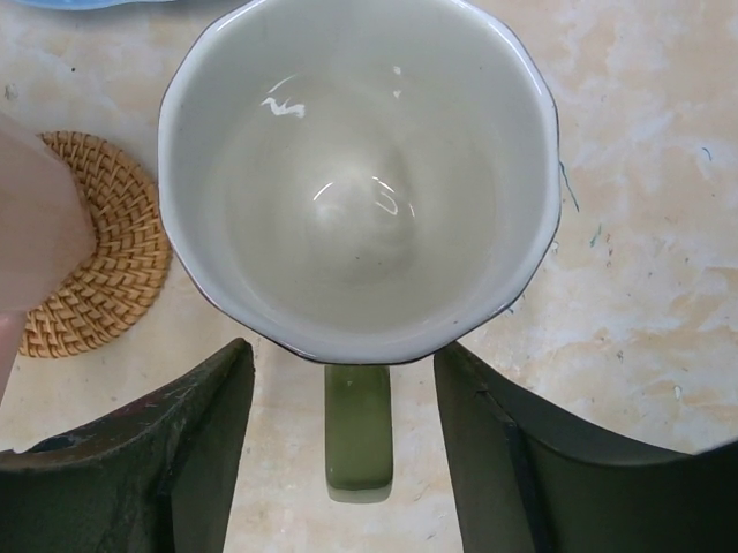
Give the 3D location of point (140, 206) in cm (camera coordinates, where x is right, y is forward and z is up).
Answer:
(-9.9, 21.3, 3.0)

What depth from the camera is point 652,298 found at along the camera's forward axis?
223mm

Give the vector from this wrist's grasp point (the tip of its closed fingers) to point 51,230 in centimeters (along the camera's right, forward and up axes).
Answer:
(-9.9, 1.4, 3.7)

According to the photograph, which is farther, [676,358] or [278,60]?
[676,358]

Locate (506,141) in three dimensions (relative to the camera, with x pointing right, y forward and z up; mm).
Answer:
(29, 105, 28)

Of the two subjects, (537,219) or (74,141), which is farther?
(74,141)

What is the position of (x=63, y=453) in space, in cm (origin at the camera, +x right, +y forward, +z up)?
(-4.2, 6.7, -2.4)

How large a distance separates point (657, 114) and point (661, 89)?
12 millimetres

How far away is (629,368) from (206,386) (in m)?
0.19

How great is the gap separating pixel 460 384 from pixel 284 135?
0.07 m

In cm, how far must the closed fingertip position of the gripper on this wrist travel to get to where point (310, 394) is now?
7.6

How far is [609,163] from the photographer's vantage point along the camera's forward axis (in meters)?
0.23

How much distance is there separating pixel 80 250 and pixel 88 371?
5.9cm

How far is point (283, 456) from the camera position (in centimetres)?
21.4

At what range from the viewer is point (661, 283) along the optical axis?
8.80 inches

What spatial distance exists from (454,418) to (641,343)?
140mm

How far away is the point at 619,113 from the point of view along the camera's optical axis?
0.746 ft

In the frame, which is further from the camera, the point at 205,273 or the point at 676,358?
the point at 676,358

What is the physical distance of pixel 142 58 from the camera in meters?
0.22

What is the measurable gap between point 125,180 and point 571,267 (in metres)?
0.20

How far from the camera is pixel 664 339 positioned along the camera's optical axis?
0.730 ft

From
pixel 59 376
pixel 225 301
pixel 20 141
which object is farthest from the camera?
pixel 59 376

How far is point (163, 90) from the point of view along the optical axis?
0.725 ft

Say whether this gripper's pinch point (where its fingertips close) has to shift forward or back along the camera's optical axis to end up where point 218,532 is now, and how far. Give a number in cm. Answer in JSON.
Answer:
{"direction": "back", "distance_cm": 3.9}

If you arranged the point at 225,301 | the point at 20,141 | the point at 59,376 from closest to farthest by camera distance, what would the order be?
1. the point at 225,301
2. the point at 20,141
3. the point at 59,376

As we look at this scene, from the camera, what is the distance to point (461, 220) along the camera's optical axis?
0.379 feet

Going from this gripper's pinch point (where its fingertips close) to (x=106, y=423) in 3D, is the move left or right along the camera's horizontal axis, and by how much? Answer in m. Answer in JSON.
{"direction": "left", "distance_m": 0.039}
